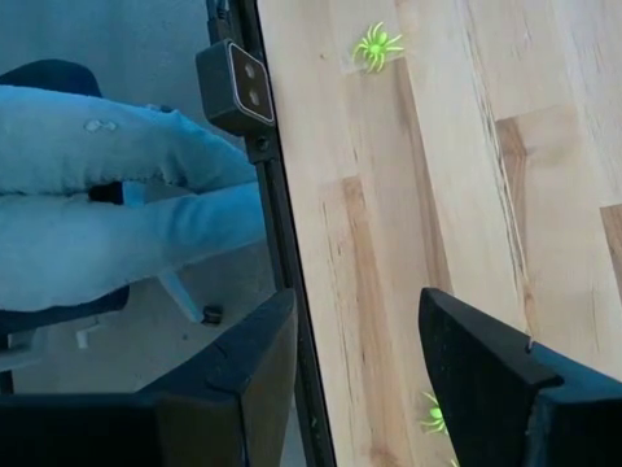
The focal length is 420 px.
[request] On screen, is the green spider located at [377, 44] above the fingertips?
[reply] Yes.
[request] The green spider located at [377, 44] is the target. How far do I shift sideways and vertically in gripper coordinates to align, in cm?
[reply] Move 2.5 cm to the right and 7.4 cm up.
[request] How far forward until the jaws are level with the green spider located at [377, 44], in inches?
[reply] 8.2 in or so.
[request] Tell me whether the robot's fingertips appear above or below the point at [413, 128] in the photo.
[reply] In the photo, the robot's fingertips are below the point at [413, 128].
